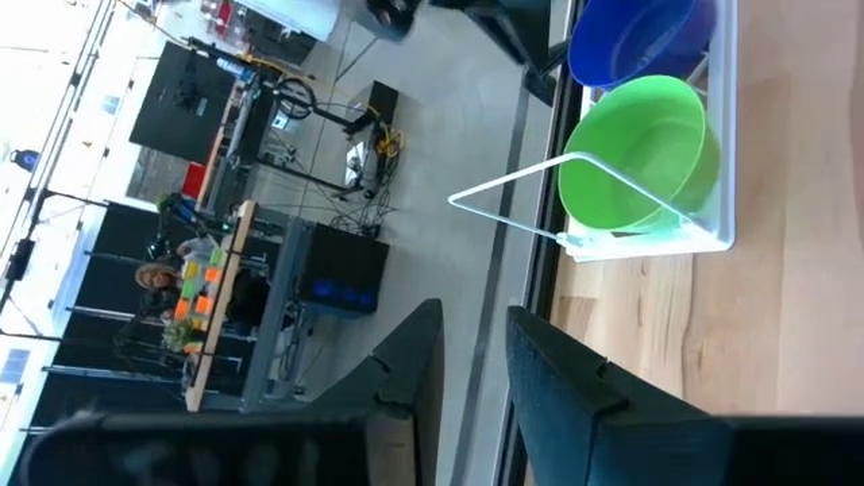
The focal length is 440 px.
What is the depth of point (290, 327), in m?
2.971
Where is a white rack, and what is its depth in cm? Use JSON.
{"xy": [704, 234], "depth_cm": 29.0}
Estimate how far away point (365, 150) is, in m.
3.128
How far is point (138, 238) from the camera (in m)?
3.502
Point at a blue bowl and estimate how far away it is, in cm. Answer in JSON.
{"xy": [640, 38], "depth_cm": 39.0}
